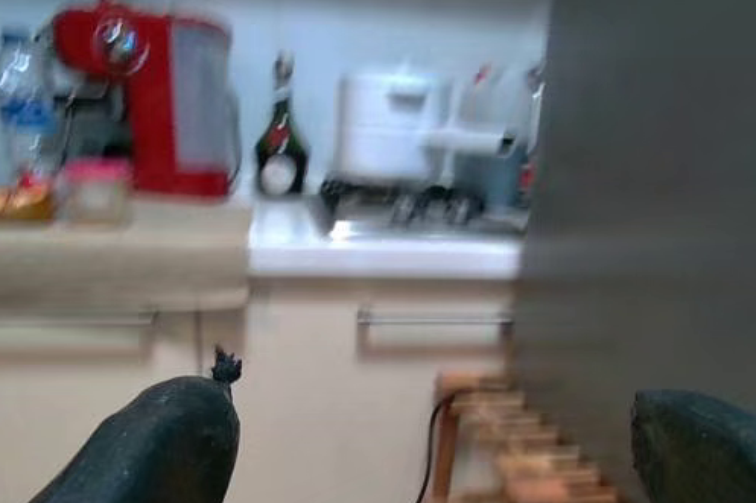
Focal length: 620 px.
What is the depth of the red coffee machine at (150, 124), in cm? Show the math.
Actual size ≈ 25.2 cm
Edge pixels: (139, 10), (157, 192)
Size in pixels = √((157 − 139)² + (192 − 10)²) = 183 px
Depth = focal length × actual size / size in pixels = 620 × 25.2 / 183 = 85.4 cm
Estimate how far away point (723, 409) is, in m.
0.084
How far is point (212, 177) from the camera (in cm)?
98.3
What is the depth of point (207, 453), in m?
0.086
